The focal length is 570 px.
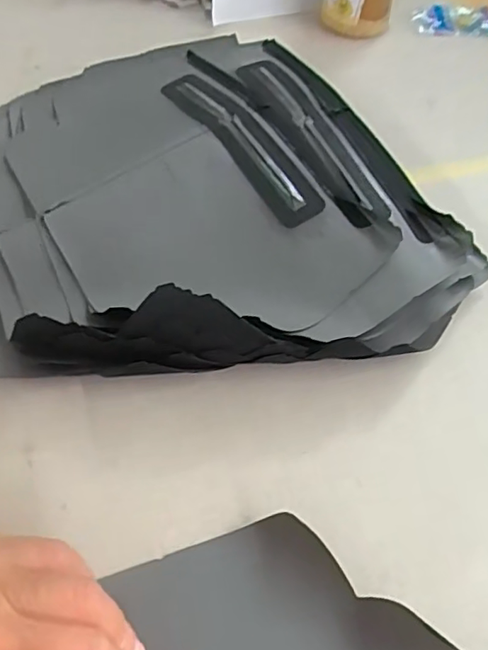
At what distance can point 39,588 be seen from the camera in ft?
0.692

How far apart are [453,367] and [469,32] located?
393 mm

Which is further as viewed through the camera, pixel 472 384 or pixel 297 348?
pixel 472 384

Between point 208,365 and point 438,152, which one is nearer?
point 208,365

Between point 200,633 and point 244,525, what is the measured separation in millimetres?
50

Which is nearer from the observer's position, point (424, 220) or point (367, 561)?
point (367, 561)

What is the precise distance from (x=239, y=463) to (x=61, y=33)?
0.507m

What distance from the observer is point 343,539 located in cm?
27.6

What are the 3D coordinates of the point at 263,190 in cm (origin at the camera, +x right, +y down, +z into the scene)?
(1.2, -8.2, 34.7)

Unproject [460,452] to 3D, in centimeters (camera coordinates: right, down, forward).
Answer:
(11.8, 7.0, 30.8)

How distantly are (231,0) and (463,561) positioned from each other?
50.3cm

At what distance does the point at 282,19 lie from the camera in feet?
1.860

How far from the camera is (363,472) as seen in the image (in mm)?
296

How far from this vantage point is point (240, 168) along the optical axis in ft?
1.163

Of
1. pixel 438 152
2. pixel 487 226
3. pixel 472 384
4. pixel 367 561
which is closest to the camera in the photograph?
pixel 367 561

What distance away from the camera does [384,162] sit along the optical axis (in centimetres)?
35.9

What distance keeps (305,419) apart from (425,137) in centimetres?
28.4

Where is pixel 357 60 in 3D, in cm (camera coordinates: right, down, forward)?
(10.4, -24.2, 52.1)

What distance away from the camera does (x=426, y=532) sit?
0.281m

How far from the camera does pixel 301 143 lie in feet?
1.193

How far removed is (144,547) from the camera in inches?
10.70

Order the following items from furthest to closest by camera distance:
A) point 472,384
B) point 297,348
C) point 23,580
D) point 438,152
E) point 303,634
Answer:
point 438,152, point 472,384, point 297,348, point 303,634, point 23,580

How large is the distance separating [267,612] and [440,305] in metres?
0.191
